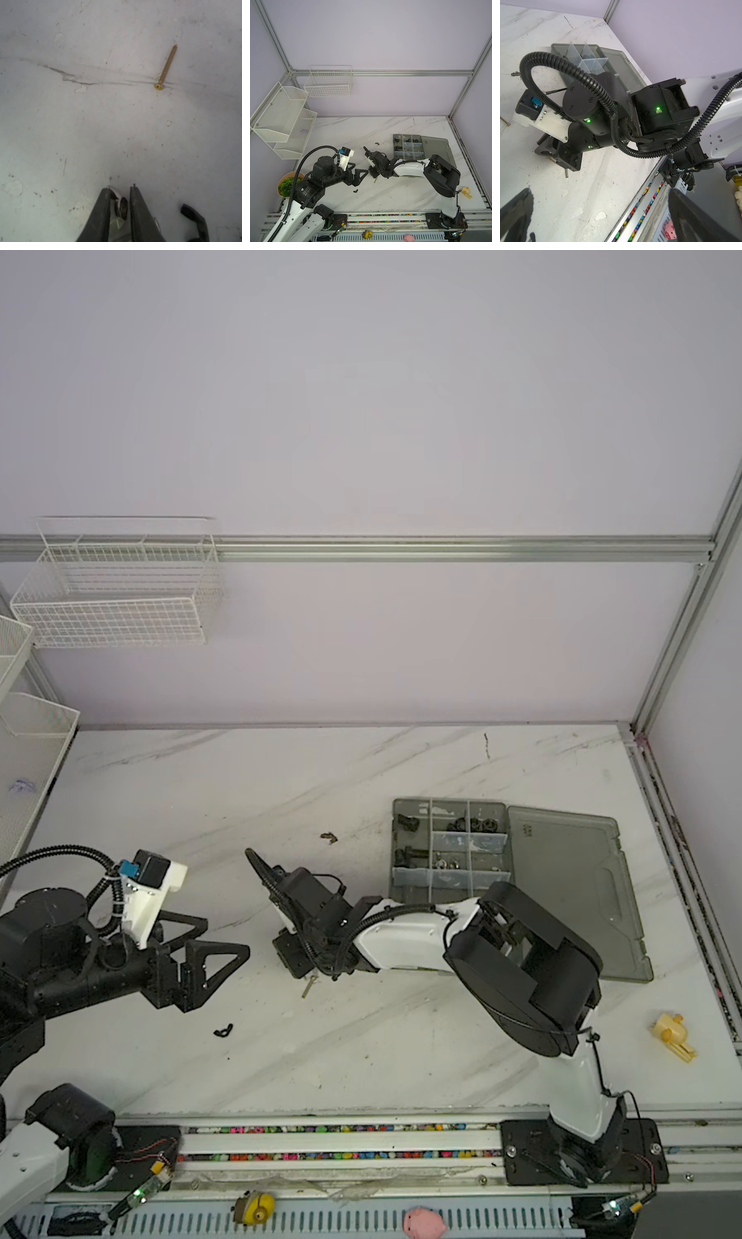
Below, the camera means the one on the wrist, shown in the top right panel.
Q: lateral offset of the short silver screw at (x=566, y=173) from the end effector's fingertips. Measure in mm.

left: 79

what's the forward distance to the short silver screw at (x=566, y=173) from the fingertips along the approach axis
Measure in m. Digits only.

0.168

